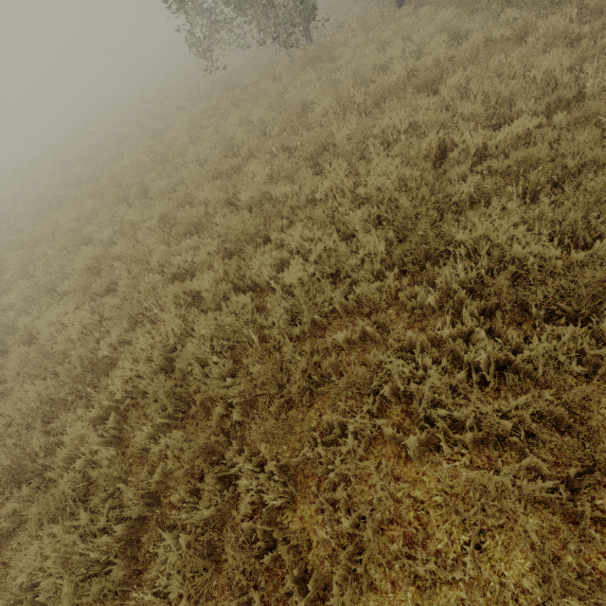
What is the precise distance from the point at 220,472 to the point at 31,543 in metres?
2.29

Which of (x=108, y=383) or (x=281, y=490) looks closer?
(x=281, y=490)

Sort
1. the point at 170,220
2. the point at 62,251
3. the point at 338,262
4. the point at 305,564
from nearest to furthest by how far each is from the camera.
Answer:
the point at 305,564 → the point at 338,262 → the point at 170,220 → the point at 62,251

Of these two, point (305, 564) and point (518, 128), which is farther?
point (518, 128)

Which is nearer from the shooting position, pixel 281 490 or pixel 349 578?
pixel 349 578

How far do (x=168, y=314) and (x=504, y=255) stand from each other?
4.54 m

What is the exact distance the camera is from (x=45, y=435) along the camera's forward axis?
4.67 metres

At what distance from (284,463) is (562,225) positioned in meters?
3.91

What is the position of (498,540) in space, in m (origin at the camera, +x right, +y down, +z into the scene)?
(1.46, 1.77, 2.27)

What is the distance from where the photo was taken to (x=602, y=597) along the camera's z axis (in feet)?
5.91

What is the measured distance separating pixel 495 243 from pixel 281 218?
12.1 ft

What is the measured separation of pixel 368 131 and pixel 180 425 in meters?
6.24

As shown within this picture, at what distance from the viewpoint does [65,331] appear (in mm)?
5969

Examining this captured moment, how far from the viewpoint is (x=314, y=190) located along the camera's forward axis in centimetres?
562

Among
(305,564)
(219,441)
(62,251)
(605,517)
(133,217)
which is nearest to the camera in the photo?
(605,517)

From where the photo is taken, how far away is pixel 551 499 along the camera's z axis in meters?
2.16

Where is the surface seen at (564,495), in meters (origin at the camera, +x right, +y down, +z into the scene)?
(1.74, 1.28, 2.01)

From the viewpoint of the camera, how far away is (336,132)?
6.70 metres

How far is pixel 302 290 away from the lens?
149 inches

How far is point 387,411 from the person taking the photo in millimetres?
3127

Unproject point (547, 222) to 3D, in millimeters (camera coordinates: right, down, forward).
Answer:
(2731, -893, 3381)

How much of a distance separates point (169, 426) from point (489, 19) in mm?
11249
